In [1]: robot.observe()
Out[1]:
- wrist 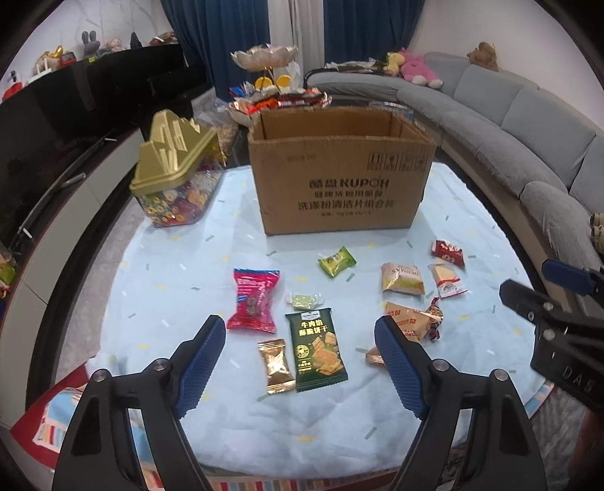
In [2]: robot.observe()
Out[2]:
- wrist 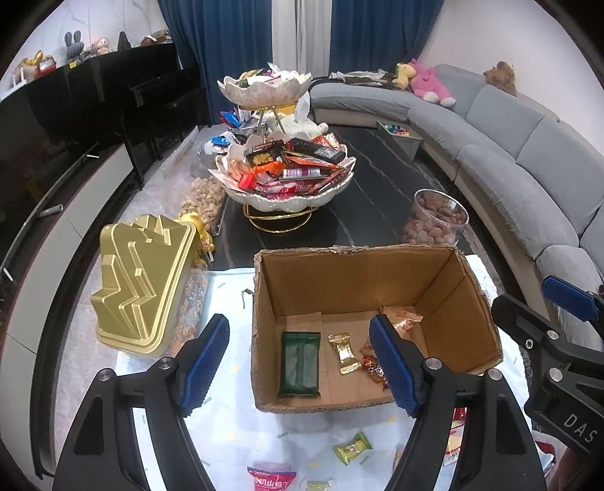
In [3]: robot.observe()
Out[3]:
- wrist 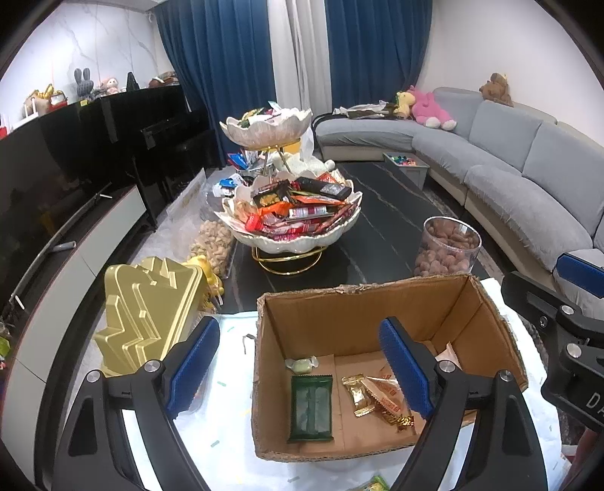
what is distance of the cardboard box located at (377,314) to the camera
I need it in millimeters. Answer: 237 millimetres
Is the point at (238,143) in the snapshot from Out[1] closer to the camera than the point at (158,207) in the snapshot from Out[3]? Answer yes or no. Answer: Yes
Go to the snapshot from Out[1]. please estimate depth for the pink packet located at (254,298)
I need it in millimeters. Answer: 250 millimetres
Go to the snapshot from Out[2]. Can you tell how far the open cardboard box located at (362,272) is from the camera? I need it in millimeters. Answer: 255 millimetres
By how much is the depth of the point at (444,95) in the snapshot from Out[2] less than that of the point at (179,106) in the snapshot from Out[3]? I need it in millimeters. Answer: 470 millimetres
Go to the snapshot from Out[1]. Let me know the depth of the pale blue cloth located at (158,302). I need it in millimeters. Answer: 279 millimetres
